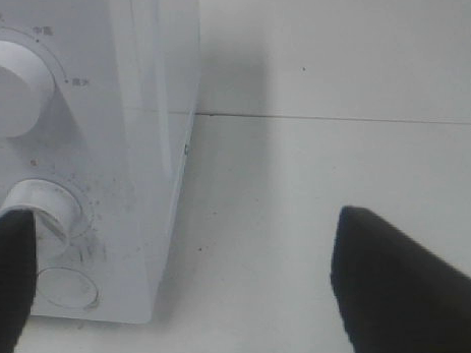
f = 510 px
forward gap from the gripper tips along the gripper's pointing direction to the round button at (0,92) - 3 inches
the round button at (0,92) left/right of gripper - left
